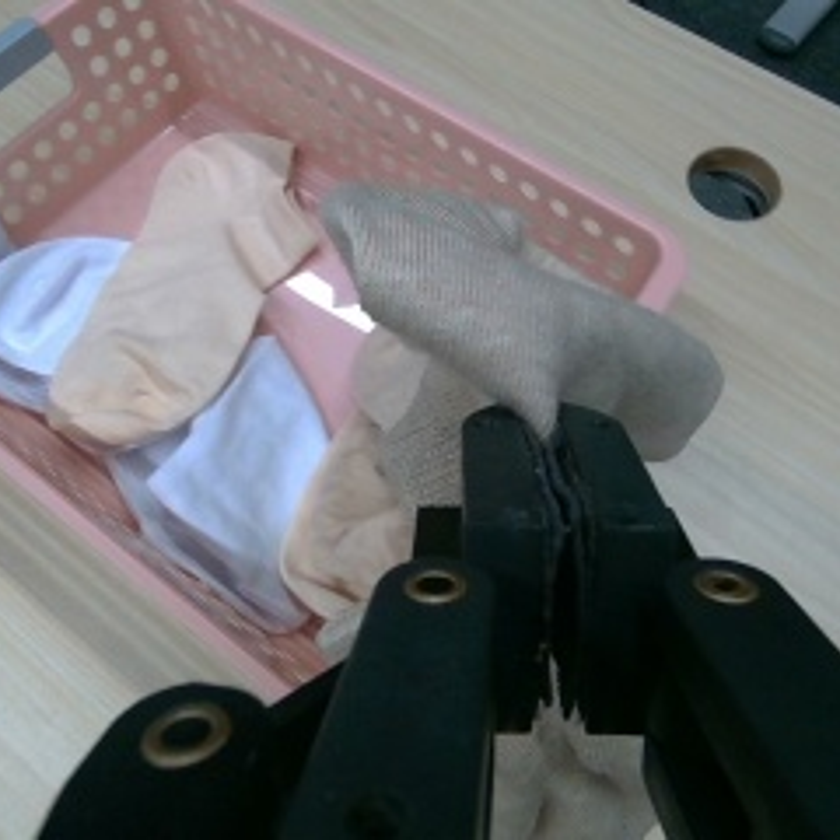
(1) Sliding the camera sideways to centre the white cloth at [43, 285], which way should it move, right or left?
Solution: Left
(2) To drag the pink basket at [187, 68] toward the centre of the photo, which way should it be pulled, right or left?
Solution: Right
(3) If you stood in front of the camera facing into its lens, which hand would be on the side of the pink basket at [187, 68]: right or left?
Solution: Right
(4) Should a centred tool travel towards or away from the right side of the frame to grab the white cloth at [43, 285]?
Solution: Away from
